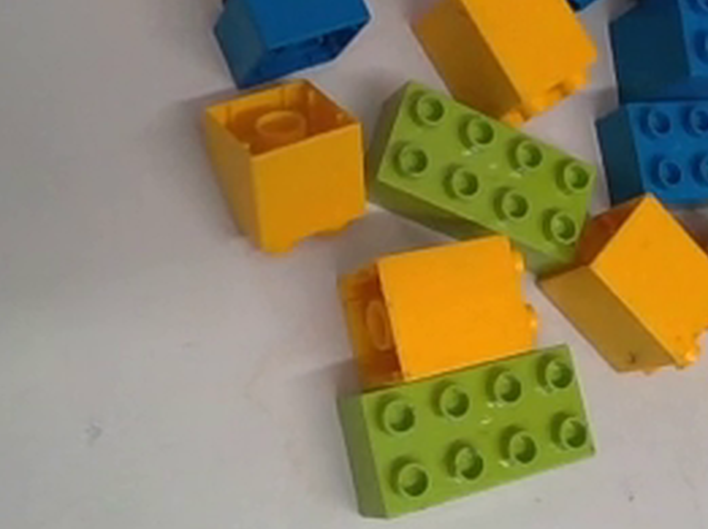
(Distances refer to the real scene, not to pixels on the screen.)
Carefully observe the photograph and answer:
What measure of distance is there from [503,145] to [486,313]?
2.08 inches

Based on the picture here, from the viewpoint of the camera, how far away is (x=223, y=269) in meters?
0.29

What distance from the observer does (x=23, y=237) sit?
0.27m

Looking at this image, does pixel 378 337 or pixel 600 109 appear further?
pixel 600 109

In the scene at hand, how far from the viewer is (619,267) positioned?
0.29m

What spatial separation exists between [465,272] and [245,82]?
8.0 cm

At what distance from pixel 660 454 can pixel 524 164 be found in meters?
0.10

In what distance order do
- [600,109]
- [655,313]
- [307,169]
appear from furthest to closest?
[600,109] > [655,313] > [307,169]

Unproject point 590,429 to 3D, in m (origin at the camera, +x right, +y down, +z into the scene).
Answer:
(0.064, 0.045, 0.290)

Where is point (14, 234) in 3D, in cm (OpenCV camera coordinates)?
(-8.3, -0.8, 27.2)

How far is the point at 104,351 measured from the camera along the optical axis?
0.27 m

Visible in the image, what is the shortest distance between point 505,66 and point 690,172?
73 mm

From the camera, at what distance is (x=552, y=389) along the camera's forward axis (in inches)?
11.30

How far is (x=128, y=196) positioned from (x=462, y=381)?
9.9 centimetres

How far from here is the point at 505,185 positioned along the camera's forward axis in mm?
299

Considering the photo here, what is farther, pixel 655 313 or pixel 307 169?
pixel 655 313

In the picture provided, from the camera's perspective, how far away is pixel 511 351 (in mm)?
277

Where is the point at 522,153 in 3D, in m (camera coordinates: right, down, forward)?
(0.048, -0.032, 0.302)

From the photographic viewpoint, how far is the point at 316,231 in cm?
28.4

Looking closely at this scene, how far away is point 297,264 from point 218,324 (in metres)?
0.03

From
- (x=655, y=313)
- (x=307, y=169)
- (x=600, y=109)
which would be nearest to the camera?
(x=307, y=169)

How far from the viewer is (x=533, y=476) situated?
307 mm
